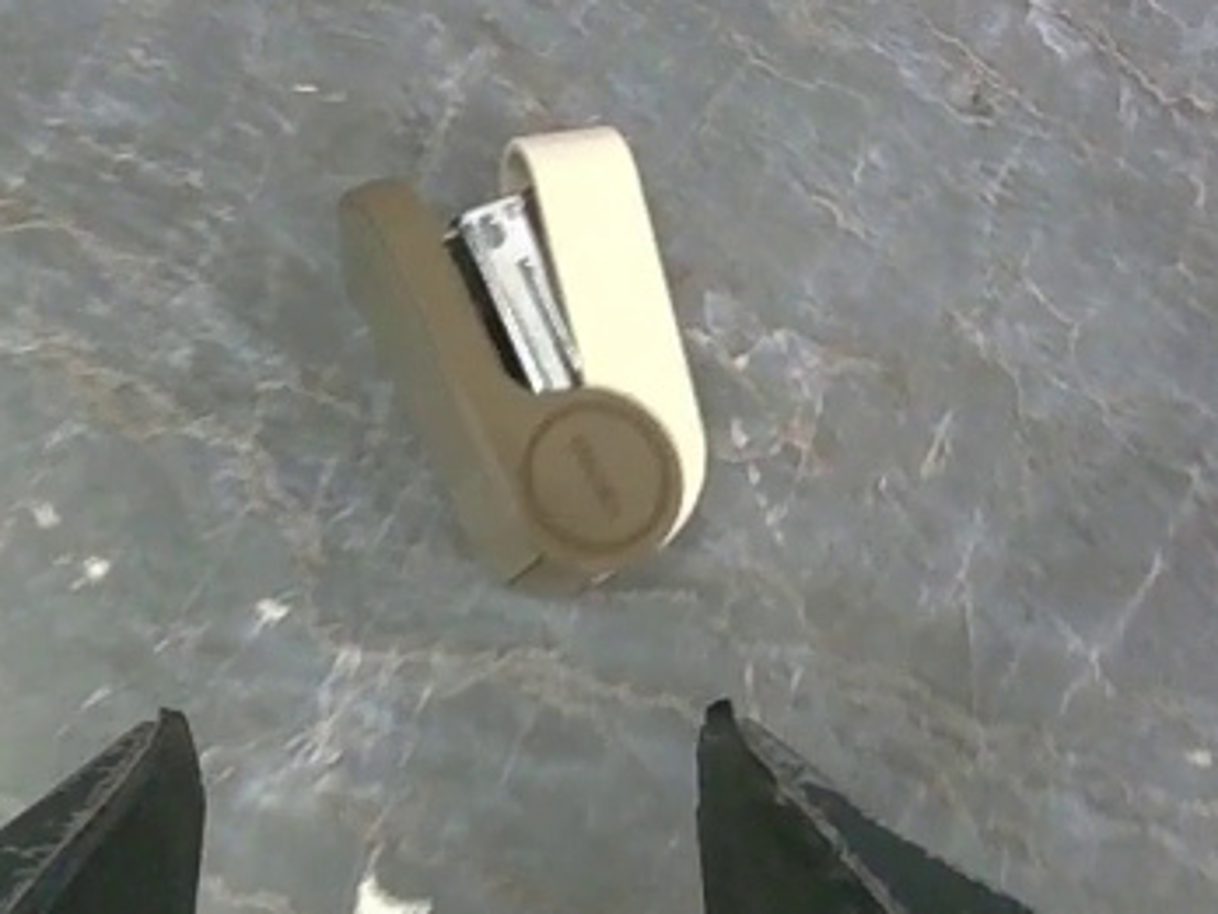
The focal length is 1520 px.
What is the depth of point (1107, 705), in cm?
24.3
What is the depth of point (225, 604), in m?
0.223
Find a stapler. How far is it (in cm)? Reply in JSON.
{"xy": [516, 302], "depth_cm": 21.3}
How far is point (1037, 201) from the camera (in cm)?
25.4
